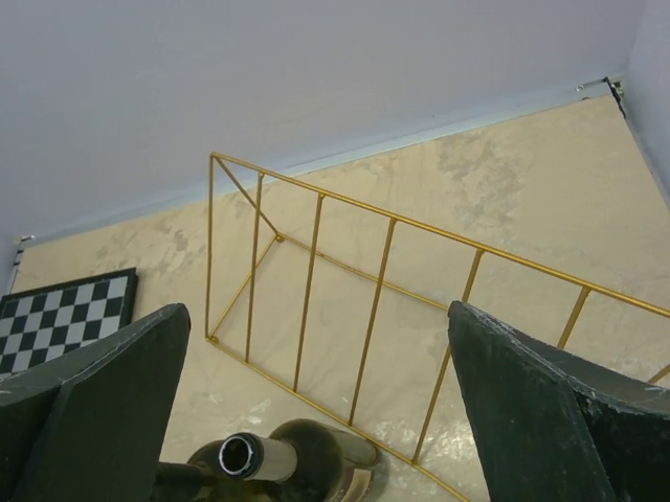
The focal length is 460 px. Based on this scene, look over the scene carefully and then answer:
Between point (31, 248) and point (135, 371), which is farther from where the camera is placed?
point (31, 248)

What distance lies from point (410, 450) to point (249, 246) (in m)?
0.39

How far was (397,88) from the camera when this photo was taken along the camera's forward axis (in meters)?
0.67

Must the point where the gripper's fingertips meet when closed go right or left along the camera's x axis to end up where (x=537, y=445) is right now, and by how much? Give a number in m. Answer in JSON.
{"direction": "right", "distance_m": 0.048}

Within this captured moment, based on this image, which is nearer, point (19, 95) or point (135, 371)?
point (135, 371)

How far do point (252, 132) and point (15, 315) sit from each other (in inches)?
22.03

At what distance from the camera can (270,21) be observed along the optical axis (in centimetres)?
57.0

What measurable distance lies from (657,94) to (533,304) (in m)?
0.32

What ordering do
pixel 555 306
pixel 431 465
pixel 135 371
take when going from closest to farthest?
pixel 135 371 → pixel 431 465 → pixel 555 306

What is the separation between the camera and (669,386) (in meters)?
0.47

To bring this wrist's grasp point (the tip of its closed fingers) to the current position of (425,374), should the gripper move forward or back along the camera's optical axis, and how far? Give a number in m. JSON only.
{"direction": "forward", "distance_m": 0.410}

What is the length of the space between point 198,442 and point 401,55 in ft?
1.96

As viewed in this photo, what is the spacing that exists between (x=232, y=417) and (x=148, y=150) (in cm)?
45.3

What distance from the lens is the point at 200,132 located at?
2.376ft

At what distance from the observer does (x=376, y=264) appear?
0.65 metres

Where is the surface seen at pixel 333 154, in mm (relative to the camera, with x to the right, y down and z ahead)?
(-4, -162, 766)

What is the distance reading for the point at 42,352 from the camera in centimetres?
74.5

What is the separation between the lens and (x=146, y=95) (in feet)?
2.15

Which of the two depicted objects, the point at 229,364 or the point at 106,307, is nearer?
the point at 229,364

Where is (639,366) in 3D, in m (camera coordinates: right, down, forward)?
(0.326, 0.124, 0.493)

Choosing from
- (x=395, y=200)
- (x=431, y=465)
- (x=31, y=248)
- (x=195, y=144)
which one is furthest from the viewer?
(x=31, y=248)

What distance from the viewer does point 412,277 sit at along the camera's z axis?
62.1 centimetres

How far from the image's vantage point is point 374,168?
72.8 cm

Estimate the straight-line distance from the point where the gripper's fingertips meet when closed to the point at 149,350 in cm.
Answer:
5.3

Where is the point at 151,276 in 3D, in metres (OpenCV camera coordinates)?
(-0.319, 0.045, 0.775)

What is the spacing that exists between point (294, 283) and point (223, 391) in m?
0.18

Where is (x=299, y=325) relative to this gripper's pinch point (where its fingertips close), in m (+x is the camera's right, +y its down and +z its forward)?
(-0.043, 0.078, 0.495)
